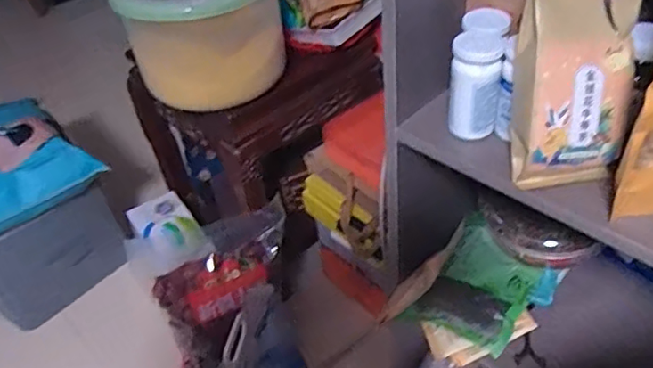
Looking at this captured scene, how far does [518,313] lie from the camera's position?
751 millimetres

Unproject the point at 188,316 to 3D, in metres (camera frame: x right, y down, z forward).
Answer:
(-0.270, 0.261, 1.124)

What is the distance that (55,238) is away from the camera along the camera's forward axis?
1.294m

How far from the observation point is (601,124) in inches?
19.68

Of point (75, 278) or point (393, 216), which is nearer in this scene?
point (393, 216)

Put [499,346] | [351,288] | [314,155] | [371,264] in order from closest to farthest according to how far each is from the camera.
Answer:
[499,346], [371,264], [314,155], [351,288]

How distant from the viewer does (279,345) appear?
1.086 m

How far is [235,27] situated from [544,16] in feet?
2.672

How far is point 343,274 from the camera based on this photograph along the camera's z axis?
4.506ft

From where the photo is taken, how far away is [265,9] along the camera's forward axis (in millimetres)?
1129

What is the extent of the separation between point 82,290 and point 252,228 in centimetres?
55.7

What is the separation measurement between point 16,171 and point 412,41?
946 mm

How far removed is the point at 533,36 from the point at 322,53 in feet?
2.134

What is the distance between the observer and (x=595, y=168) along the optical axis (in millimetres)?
537

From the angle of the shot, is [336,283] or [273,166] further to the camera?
[336,283]

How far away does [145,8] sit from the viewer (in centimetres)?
90.8

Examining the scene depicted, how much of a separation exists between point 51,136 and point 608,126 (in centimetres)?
113.6

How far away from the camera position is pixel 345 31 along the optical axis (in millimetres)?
1075

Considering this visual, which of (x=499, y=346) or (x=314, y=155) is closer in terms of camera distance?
(x=499, y=346)

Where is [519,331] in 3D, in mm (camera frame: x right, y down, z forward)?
(266, 204, 760)

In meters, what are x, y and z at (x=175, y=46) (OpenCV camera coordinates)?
(-0.322, -0.295, 1.235)

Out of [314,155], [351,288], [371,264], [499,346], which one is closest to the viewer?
[499,346]

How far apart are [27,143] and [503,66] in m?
1.065
